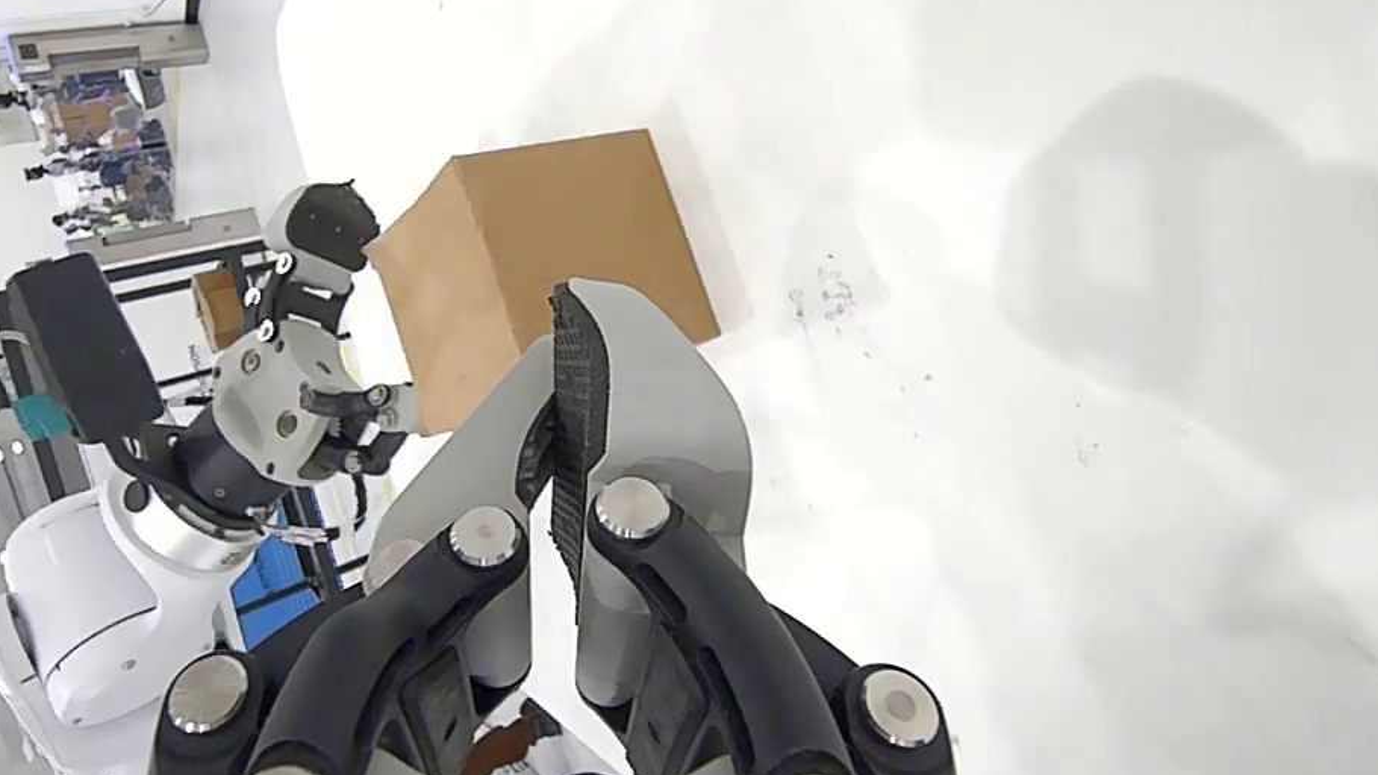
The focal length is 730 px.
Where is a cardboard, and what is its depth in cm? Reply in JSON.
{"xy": [473, 265], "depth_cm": 23.0}
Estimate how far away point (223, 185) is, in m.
4.53
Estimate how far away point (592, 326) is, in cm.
11.2
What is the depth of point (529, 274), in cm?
22.8
